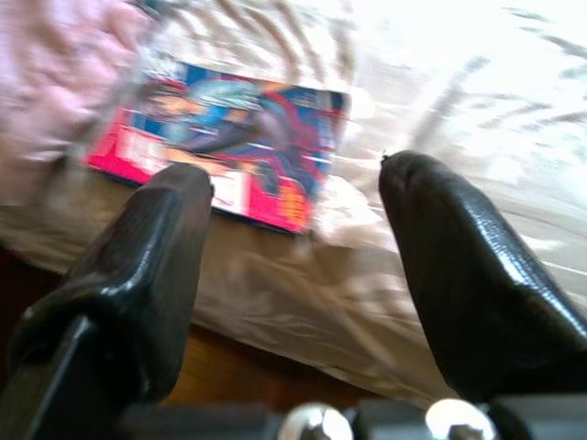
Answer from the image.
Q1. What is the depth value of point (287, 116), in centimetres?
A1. 35.3 cm

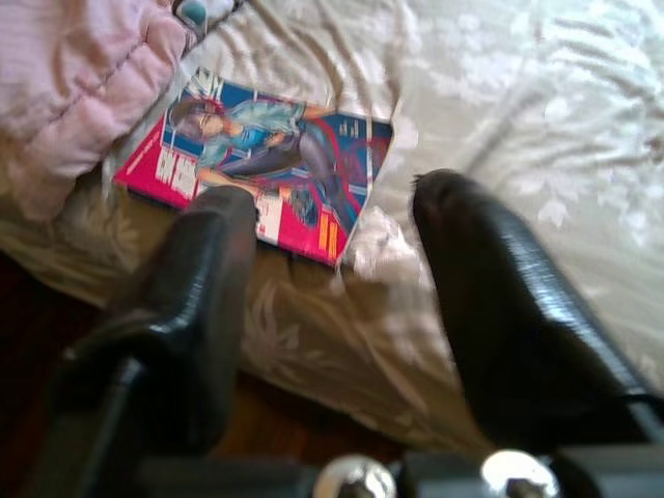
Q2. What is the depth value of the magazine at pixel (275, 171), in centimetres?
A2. 36.8 cm

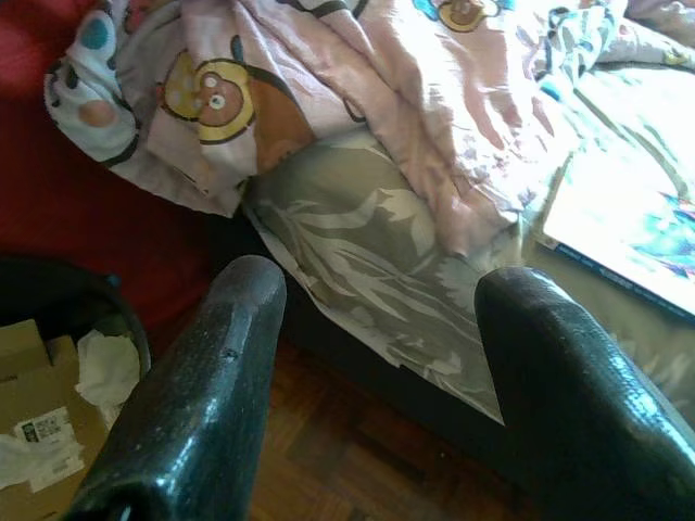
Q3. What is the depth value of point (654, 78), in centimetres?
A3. 65.2 cm

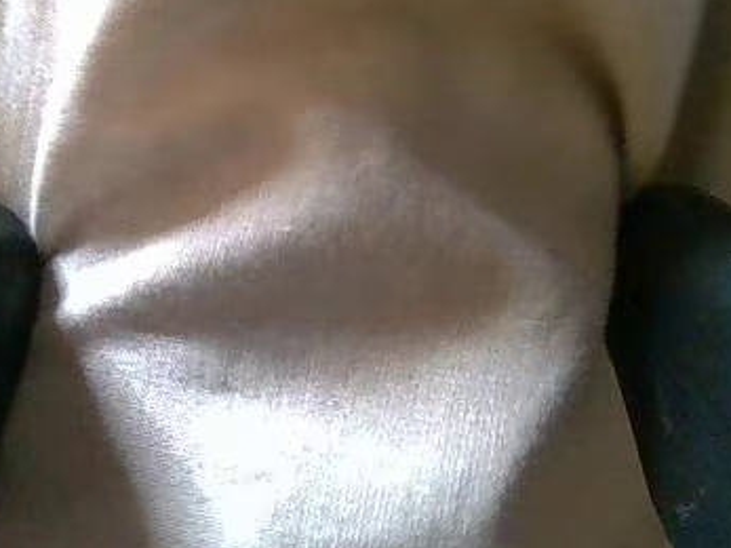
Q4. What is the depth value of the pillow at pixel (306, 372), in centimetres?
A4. 8.2 cm

